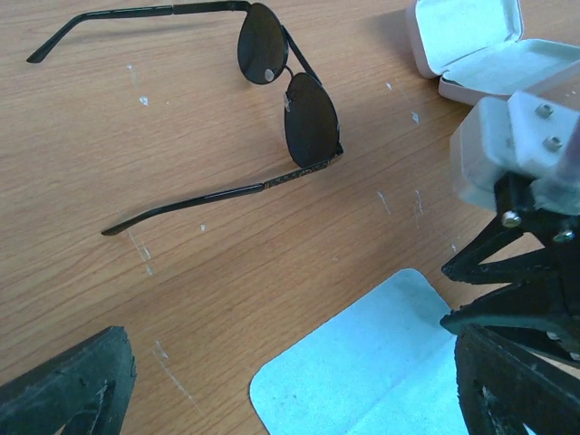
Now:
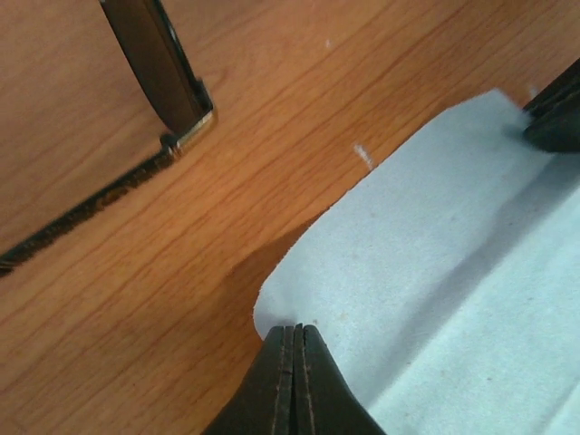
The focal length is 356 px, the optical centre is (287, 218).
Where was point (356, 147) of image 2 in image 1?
[378, 192]
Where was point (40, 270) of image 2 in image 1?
[233, 211]
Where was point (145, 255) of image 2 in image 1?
[282, 215]
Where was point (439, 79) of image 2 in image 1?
[414, 173]
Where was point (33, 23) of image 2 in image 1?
[242, 113]
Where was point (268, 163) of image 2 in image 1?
[339, 190]
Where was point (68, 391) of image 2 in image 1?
[240, 266]
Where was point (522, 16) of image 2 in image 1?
[449, 157]
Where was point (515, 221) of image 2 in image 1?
[446, 236]
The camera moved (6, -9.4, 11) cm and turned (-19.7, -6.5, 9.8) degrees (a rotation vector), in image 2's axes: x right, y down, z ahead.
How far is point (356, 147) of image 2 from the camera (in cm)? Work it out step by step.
Same point in image 1: (378, 192)
Lens distortion: small
With the camera's turn undone = (378, 192) rotated by (19.7, 6.5, -9.8) degrees = (416, 35)
Disparity in y = 35 - 147 = -112 px
Pixels from centre = 35 - 218 = -183 px
Depth = (focal length × move down - pixels from centre × move ahead) / disparity = (356 × (-9.4) - (-183) × 11) / (-112) = (-3346.4 - (-2013)) / (-112) = -1333.4 / (-112) = 11.9 cm
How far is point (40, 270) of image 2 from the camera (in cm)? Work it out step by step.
Same point in image 1: (233, 211)
Lens distortion: small
With the camera's turn undone = (233, 211) rotated by (19.7, 6.5, -9.8) degrees = (260, 91)
Disparity in x = 260 - 40 = 220 px
Pixels from centre = 260 - 287 = -27 px
Depth = (focal length × move right - pixels from centre × move ahead) / disparity = (356 × 6 - (-27) × 11) / 220 = (2136 - (-297)) / 220 = 2433 / 220 = 11.1 cm
